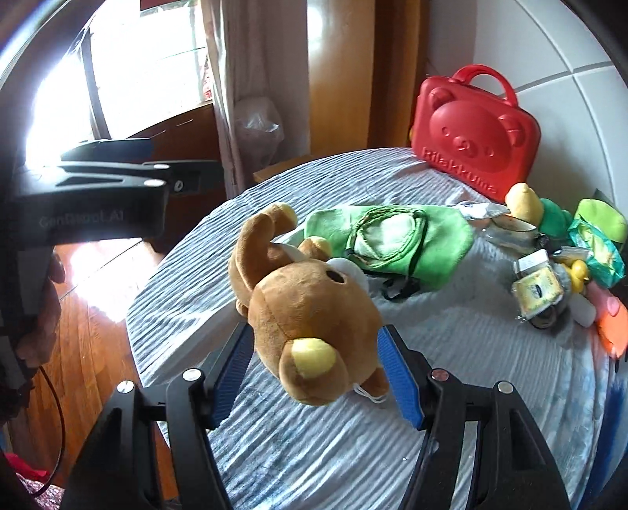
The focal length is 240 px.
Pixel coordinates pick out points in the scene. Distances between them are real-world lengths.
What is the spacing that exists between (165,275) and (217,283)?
0.09 m

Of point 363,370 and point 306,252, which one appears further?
point 306,252

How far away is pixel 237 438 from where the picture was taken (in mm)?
179

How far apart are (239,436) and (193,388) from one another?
6.61 inches

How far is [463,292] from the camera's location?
0.28 m

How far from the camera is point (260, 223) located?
0.19 m

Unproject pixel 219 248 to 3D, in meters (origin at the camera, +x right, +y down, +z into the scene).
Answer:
(-0.141, -0.025, 0.343)

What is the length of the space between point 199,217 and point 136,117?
2.953 ft

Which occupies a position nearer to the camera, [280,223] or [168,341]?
[280,223]

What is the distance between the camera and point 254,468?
15.9 cm

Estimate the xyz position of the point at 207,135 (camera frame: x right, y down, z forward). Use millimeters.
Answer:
(-629, -768, 1174)

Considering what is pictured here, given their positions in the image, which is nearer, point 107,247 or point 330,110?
point 330,110

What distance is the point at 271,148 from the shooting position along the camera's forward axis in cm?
115.5

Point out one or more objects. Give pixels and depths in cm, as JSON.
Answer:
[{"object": "round cloth-covered table", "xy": [497, 353], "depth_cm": 22.3}, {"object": "brown plush bear", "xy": [310, 301], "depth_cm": 14.3}]

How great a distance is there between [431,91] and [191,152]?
4.216 ft

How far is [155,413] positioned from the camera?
0.199 ft

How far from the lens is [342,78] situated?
24.27 inches

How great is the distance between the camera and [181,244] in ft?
1.16
